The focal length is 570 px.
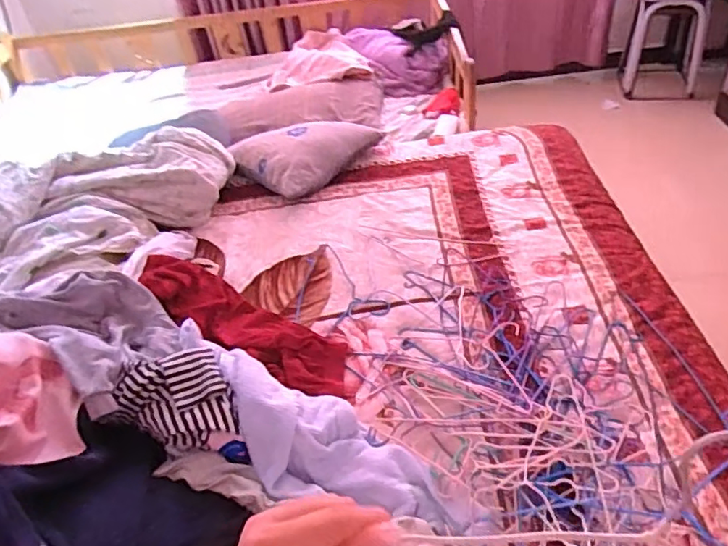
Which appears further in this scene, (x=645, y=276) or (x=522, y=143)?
(x=522, y=143)

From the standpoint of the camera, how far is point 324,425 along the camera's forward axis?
1071mm

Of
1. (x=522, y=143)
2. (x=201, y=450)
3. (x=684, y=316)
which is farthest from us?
(x=522, y=143)

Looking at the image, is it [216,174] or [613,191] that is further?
[613,191]

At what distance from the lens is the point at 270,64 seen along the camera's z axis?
8.620ft

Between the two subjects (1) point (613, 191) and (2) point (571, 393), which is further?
(1) point (613, 191)

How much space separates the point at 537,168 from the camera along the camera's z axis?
1756 mm

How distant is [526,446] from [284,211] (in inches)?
39.97

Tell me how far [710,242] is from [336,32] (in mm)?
1840

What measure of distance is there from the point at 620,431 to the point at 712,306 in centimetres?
121.3

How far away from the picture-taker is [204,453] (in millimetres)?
1062

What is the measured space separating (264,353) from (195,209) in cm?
59.7

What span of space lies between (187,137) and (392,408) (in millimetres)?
1086

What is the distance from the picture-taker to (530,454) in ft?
3.32

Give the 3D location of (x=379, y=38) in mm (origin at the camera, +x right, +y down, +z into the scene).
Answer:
(69, -1029, 2490)

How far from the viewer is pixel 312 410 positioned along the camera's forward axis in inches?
42.78

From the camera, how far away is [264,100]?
2192 mm

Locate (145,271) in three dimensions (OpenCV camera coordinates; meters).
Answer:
(-0.538, -0.004, 1.439)

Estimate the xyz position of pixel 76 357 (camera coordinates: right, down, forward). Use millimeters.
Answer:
(-540, 159, 1102)

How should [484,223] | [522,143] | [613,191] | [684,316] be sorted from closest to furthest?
[684,316] < [484,223] < [522,143] < [613,191]

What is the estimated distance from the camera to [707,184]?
2.29 metres

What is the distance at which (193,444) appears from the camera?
106.0 centimetres

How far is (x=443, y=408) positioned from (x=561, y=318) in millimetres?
362
